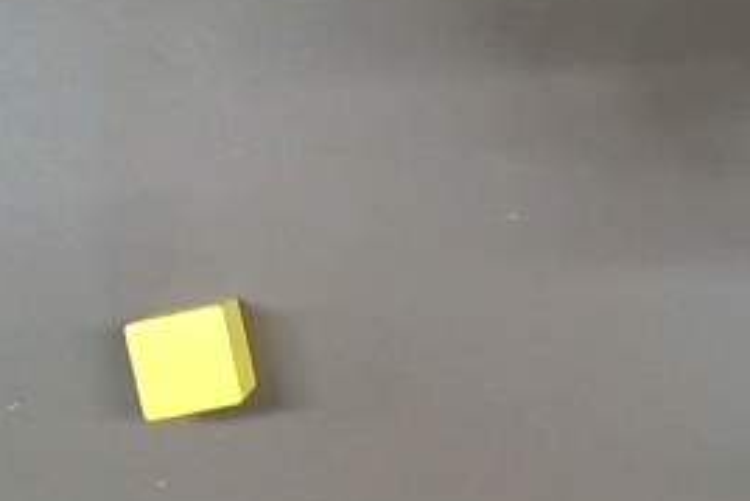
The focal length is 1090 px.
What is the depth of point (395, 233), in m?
0.564
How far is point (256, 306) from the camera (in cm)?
57.1
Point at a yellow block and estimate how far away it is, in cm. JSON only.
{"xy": [191, 354], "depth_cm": 52.6}
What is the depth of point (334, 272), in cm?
56.7
